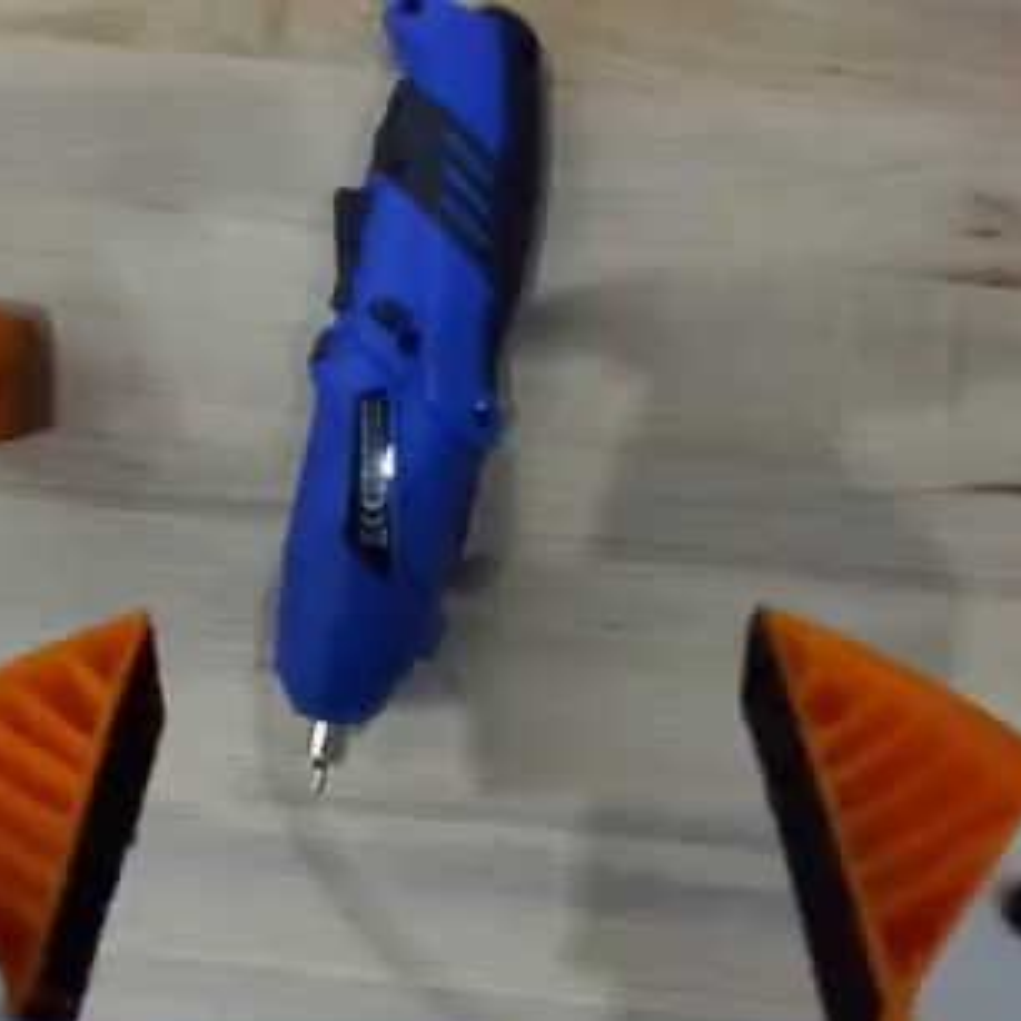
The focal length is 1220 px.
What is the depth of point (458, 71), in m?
0.323
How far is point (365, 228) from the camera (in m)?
0.334
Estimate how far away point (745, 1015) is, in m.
0.393
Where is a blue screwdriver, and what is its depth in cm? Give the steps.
Pixel: (438, 218)
Endpoints: (314, 383), (505, 415)
Size in pixels = √((505 − 314)² + (415 − 383)²) = 194 px
Actual size ≈ 5.4 cm
Distance from the camera = focal length × actual size / size in pixels = 1220 × 5.4 / 194 = 34.0 cm
